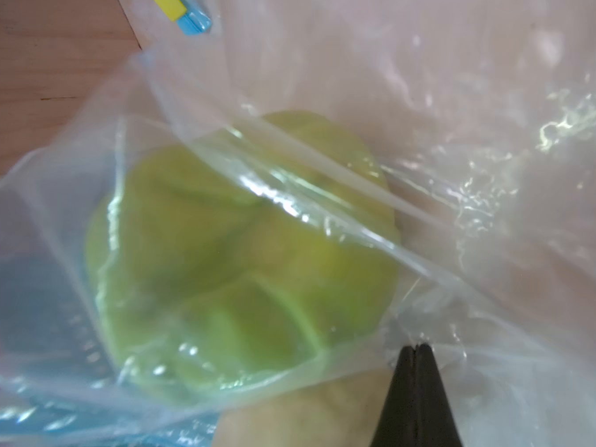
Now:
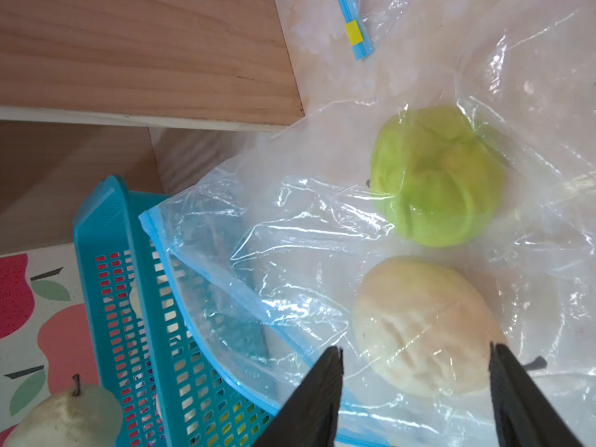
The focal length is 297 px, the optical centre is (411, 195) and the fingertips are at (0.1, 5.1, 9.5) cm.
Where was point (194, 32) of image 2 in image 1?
out of view
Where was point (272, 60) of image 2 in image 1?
[111, 60]
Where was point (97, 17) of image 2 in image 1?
out of view
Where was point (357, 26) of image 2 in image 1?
out of view
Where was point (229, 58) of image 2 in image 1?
[22, 75]
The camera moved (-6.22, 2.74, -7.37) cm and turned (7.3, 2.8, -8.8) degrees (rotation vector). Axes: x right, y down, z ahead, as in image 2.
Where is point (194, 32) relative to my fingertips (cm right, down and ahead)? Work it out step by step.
Match in image 1: out of view, so can't triangulate
Depth ≈ 21.0 cm
Right of the camera ≈ -15.4 cm
Down from the camera ≈ -10.8 cm
Offset = (right, down, depth) - fingertips = (-15.4, -10.8, 21.0) - (0.1, 5.1, 9.5) = (-15.5, -15.9, 11.5) cm
If I closed now, would that point be between the fingertips? no
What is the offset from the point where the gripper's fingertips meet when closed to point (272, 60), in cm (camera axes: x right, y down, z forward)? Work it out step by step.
Match in image 1: (111, 60)
Lens distortion: small
With the camera's turn undone = (111, 60) rotated by (-7.3, -2.8, 8.8) degrees = (121, 54)
Parallax in x = 121 - 272 = -151 px
Pixels from centre = 121 - 411 = -290 px
Depth = (focal length × move right - pixels from centre × move ahead) / parallax = (297 × (-6.22) - (-290) × (-7.37)) / (-151) = (-1847.34 - 2137.3) / (-151) = -3984.64 / (-151) = 26.4 cm
Right of the camera ≈ -12.4 cm
Down from the camera ≈ -11.3 cm
Offset = (right, down, depth) - fingertips = (-12.4, -11.3, 26.4) - (0.1, 5.1, 9.5) = (-12.5, -16.4, 16.9) cm
If I closed now, would that point be between the fingertips? no
